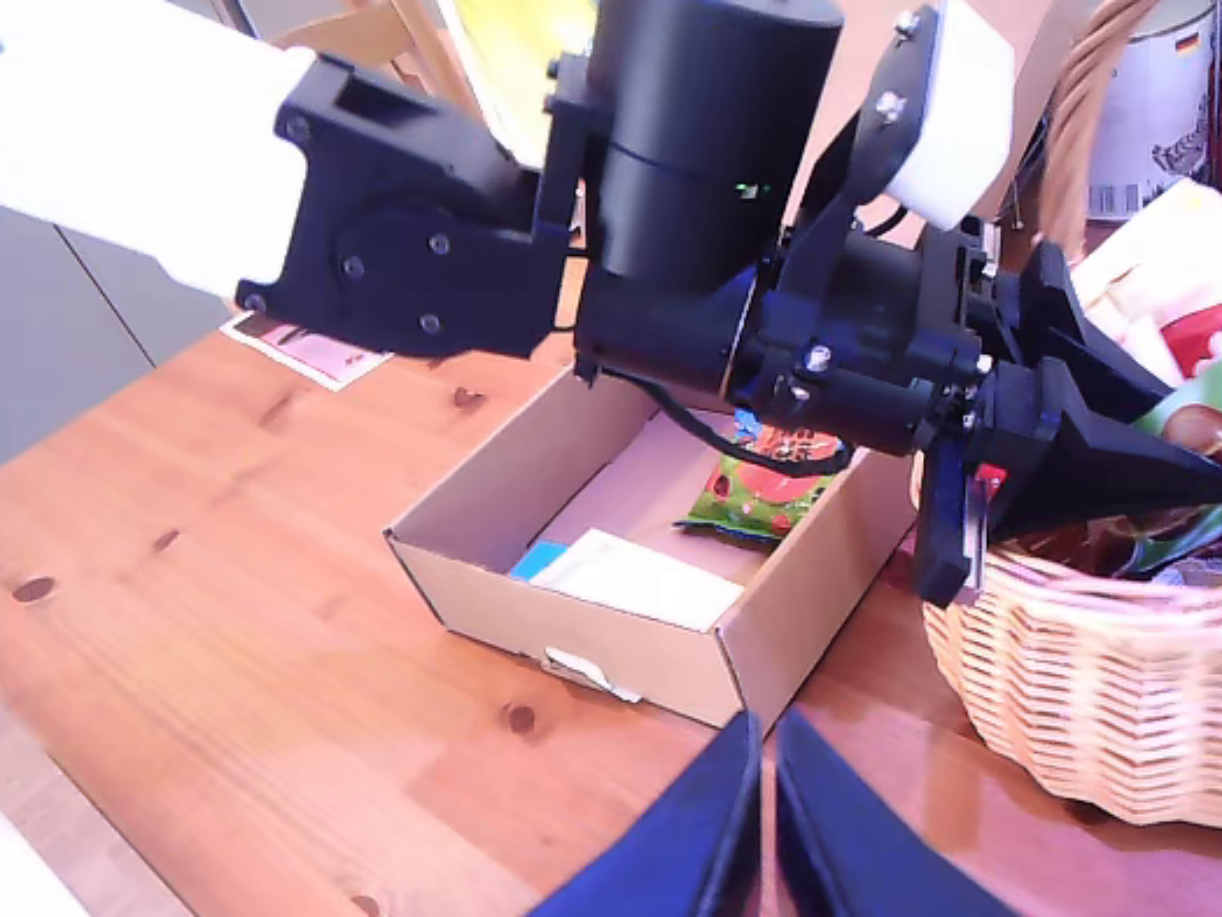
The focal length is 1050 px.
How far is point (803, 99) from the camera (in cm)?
25.8
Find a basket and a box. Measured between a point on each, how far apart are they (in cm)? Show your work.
Basket: at (1218, 708), depth ~ 30.2 cm
Box: at (586, 458), depth ~ 59.1 cm
Difference across the image ~ 24.2 cm
Depth difference = 59.1 - 30.2 = 28.9 cm
Total distance = sqrt(difference across the image**2 + depth difference**2) = sqrt(24.2**2 + 28.9**2) = 37.7 cm
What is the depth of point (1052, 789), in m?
0.37
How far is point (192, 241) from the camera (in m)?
0.26
